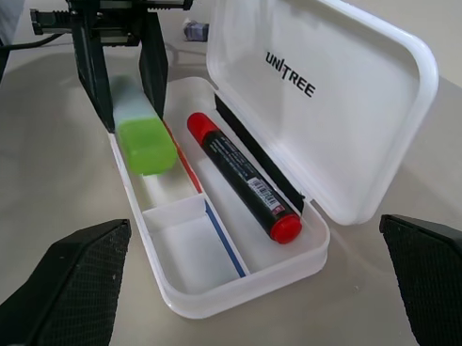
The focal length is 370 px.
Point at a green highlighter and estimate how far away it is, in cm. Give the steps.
Pixel: (148, 147)
Edges: (115, 136), (157, 115)
Apparent size = sqrt((157 - 115)**2 + (136 - 115)**2) = 47 px
Physical size ~ 2.6 cm
Depth = focal length * physical size / apparent size = 370 * 2.6 / 47 = 20.5 cm
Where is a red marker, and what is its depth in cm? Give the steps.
Pixel: (266, 205)
Edges: (231, 186), (253, 167)
Apparent size = sqrt((253 - 231)**2 + (186 - 167)**2) = 29 px
Physical size ~ 1.5 cm
Depth = focal length * physical size / apparent size = 370 * 1.5 / 29 = 19.1 cm
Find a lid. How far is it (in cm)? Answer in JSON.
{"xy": [329, 85], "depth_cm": 16.1}
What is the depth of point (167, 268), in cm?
17.2
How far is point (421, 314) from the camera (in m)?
0.08
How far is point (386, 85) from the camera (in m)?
0.13
